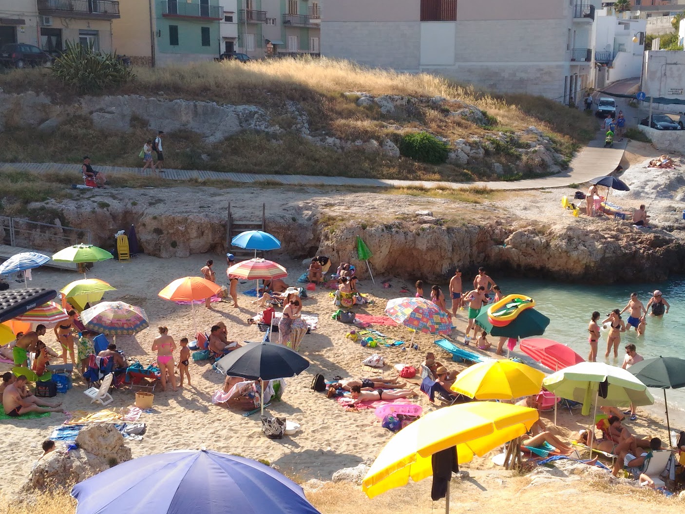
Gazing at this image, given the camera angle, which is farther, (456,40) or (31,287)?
(456,40)

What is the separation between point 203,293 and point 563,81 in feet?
111

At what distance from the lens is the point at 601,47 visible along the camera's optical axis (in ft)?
209

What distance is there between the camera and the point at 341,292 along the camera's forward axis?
60.2 feet

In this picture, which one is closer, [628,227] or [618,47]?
[628,227]

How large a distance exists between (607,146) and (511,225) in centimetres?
1613

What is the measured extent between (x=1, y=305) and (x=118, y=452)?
14.8ft

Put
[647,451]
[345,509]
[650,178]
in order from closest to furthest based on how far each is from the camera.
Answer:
1. [345,509]
2. [647,451]
3. [650,178]

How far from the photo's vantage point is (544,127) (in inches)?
1471

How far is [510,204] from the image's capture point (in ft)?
85.2

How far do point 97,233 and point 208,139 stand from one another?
9073mm

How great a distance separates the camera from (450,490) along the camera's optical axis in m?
9.71

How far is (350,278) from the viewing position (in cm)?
1851

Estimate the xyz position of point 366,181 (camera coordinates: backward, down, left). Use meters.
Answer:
(-28.64, -3.02, -0.97)

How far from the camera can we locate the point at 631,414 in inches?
551

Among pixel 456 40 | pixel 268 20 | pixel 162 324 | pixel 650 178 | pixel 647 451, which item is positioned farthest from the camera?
pixel 268 20

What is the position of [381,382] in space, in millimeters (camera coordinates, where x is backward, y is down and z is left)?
(-14155, 2492, -768)

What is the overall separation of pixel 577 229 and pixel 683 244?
4076 millimetres

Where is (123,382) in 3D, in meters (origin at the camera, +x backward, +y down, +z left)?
(-13.49, 2.36, 4.09)

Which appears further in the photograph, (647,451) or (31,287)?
(31,287)

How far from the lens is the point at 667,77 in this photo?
46.1m

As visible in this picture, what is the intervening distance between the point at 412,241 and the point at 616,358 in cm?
725

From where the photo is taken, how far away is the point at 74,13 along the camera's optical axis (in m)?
39.8
